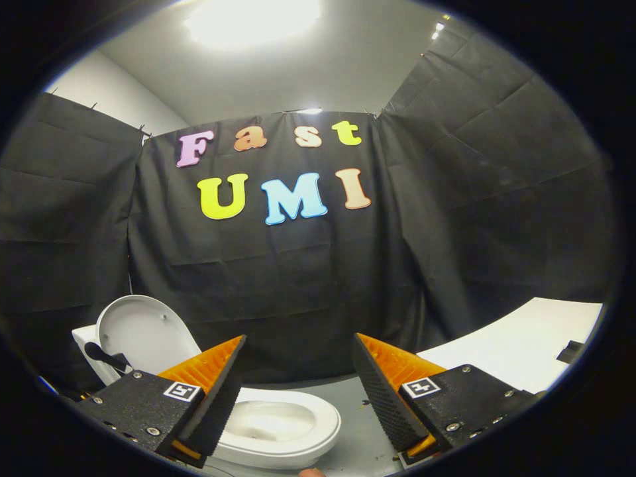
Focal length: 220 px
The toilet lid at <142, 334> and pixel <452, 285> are 115.7cm apart.
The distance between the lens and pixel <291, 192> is 131.0cm.
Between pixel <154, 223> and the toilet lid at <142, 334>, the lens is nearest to the toilet lid at <142, 334>.
